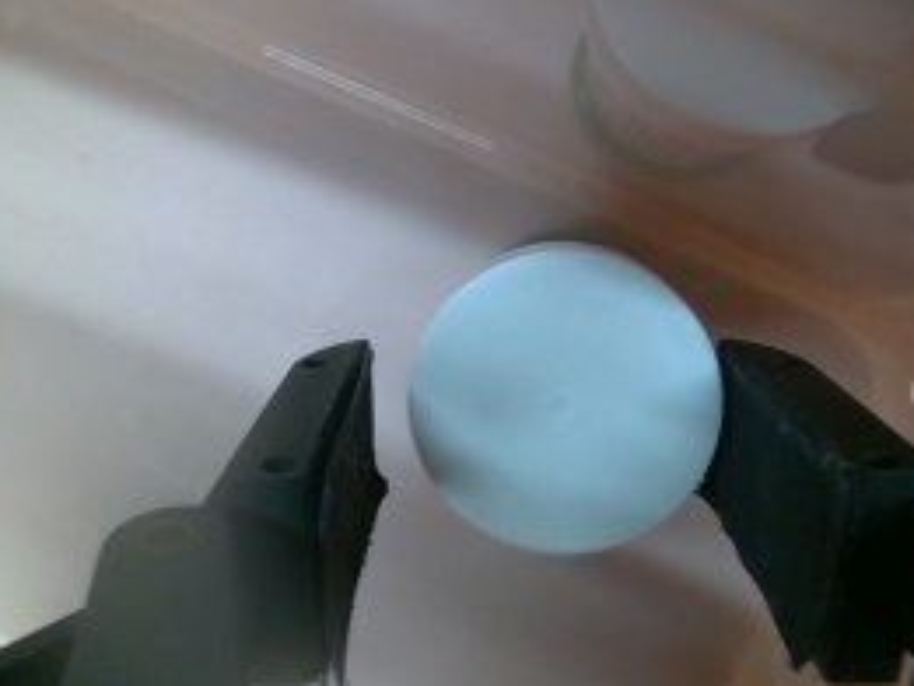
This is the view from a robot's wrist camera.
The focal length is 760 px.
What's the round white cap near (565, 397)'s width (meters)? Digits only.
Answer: 0.036
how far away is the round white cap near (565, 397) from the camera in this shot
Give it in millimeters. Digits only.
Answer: 89
